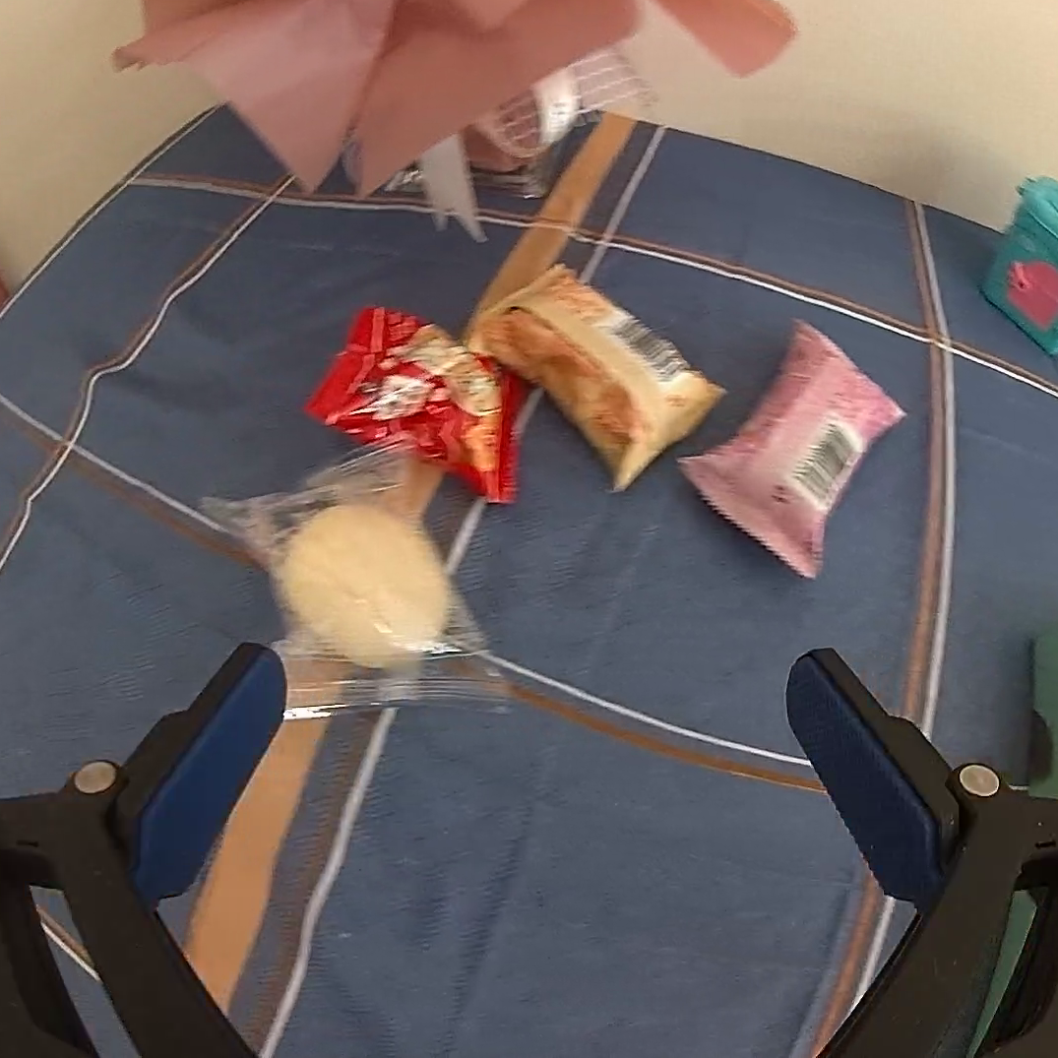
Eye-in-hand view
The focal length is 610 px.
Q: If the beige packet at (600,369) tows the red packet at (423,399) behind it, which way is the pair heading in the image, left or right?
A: right
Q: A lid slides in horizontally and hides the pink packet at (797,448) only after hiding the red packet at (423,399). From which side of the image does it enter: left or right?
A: left
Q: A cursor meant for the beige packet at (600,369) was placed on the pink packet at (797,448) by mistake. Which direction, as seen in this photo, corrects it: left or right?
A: left
